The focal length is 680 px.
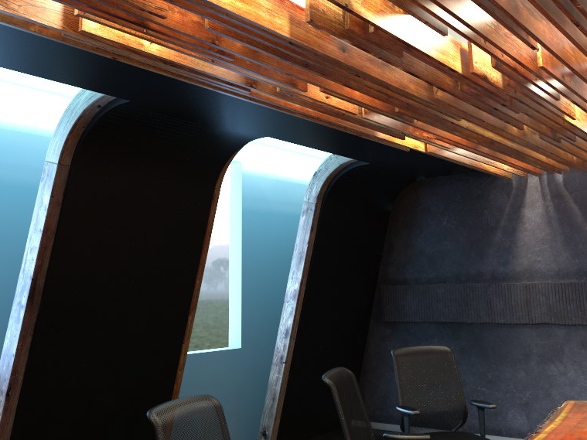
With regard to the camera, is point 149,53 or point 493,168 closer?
point 149,53

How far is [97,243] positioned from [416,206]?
455cm

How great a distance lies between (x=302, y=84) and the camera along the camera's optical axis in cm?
415

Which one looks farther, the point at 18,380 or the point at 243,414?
the point at 243,414

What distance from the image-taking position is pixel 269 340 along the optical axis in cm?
872

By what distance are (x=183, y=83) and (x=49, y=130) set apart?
253 centimetres

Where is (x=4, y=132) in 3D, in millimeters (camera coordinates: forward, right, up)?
(5990, -2564, 775)

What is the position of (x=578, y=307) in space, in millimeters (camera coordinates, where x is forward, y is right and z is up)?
(7473, 3073, -927)

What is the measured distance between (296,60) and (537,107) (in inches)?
80.0

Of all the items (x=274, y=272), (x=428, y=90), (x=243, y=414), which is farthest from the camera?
(x=274, y=272)

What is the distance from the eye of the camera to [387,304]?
8.89 m

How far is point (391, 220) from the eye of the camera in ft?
29.4

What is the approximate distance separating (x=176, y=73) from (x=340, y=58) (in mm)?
971

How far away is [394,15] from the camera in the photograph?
3258 millimetres

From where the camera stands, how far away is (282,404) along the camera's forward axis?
7.88 m

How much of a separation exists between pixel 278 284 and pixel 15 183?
3840 millimetres

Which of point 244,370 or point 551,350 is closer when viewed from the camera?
point 551,350

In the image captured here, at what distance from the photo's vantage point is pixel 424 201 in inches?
342

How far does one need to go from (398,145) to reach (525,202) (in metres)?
2.64

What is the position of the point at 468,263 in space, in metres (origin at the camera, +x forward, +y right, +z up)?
(8.28, 2.10, -0.51)

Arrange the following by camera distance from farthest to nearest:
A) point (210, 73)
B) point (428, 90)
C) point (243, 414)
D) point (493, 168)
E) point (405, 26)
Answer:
point (243, 414), point (493, 168), point (428, 90), point (210, 73), point (405, 26)

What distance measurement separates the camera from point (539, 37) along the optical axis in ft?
10.8

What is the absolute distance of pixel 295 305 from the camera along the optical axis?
25.4 ft
